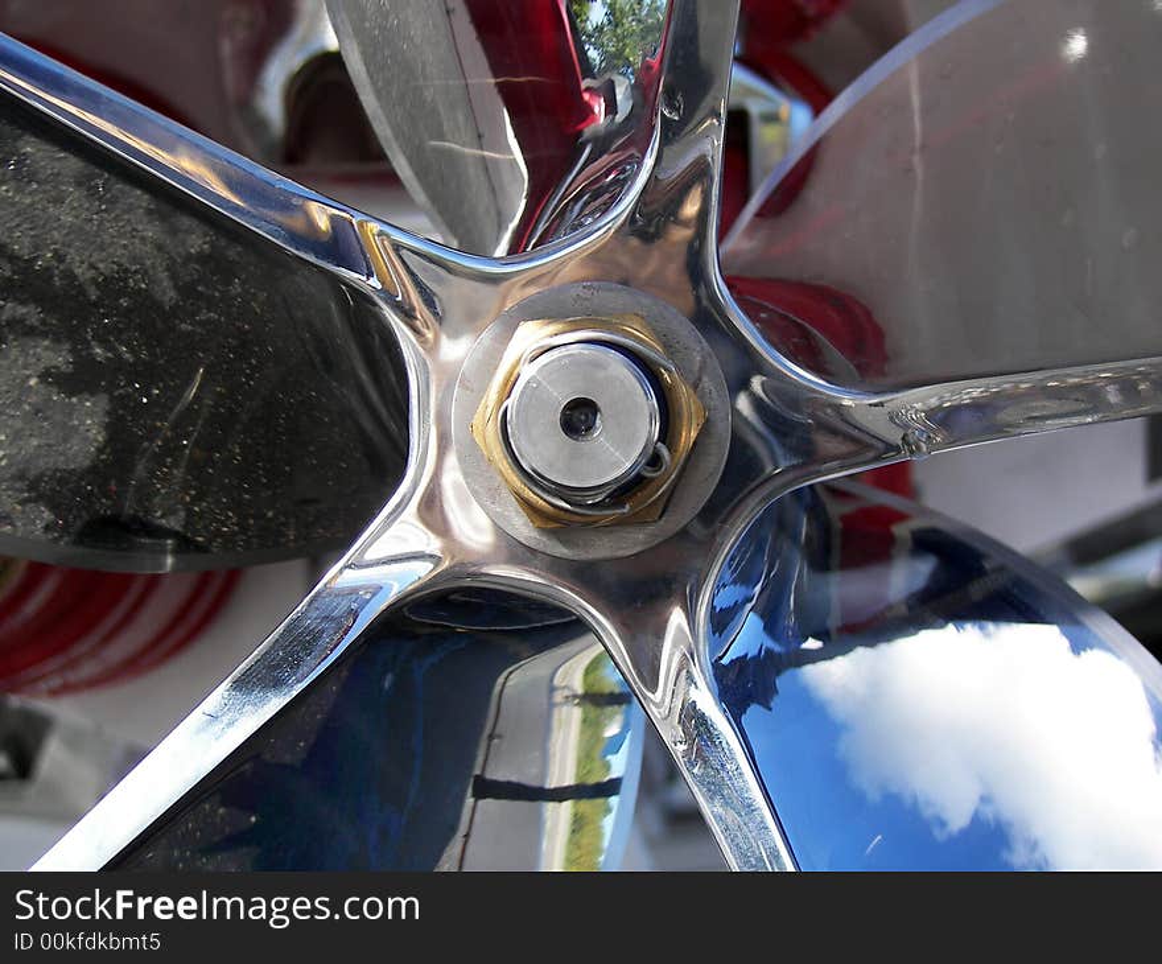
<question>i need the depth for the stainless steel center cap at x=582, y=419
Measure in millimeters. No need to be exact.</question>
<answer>468 millimeters</answer>
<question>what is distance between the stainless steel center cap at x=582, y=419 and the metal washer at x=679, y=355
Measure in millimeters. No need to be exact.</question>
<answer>31 millimeters</answer>
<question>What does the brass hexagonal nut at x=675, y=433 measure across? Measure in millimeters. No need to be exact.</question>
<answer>52 millimeters</answer>
